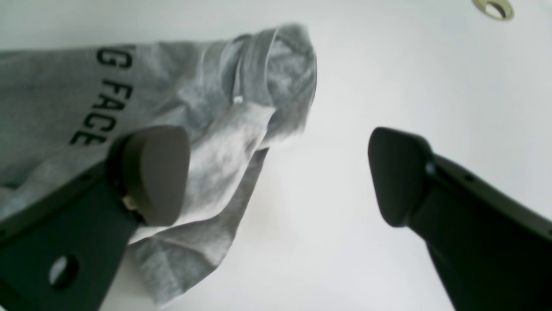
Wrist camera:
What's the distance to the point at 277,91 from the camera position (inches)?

10.4 in.

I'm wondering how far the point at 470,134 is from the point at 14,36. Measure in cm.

roughly 58.2 cm

